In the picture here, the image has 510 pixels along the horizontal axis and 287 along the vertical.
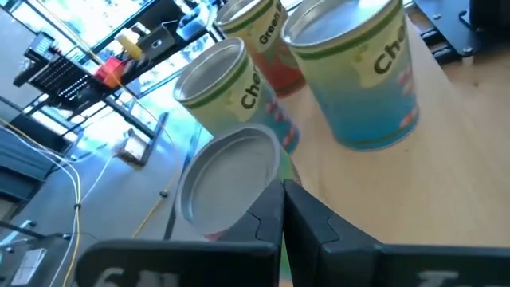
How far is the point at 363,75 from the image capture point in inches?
5.71

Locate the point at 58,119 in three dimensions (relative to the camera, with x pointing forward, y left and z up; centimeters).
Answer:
(399.3, 311.0, 41.5)

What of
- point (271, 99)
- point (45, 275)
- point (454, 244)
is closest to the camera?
point (454, 244)

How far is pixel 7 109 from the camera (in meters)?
3.560

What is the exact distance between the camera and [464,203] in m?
0.142

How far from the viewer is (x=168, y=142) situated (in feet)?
8.707

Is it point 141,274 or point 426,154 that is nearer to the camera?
point 141,274

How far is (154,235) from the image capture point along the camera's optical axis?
6.165ft

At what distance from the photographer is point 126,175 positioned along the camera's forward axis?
2.693m

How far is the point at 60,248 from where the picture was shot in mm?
2373

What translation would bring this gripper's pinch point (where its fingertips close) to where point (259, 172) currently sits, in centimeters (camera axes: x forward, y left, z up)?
(2.7, 0.9, 0.5)

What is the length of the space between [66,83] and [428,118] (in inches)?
93.91

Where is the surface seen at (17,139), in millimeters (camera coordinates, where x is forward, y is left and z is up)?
(3668, 3440, 107)

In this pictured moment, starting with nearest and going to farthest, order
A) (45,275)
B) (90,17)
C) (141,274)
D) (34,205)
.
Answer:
(141,274) → (45,275) → (90,17) → (34,205)

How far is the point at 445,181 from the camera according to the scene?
15.3cm

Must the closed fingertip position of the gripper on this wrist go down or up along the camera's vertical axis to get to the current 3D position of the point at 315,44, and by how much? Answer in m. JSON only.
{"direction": "up", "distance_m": 0.075}

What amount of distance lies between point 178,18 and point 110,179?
1.969 m

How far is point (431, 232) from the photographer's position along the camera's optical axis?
0.142m

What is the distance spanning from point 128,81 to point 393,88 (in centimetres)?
202.3

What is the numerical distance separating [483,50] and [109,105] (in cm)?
280.3

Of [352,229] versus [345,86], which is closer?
[352,229]

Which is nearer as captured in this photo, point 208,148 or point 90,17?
point 208,148

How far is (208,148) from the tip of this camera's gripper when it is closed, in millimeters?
66

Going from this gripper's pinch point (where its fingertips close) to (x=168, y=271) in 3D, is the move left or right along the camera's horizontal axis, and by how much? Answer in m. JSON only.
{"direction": "left", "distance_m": 0.023}

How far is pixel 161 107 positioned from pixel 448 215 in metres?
3.396

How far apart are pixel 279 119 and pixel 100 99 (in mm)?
2214

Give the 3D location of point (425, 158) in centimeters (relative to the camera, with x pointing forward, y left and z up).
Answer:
(16.9, -11.1, -0.8)
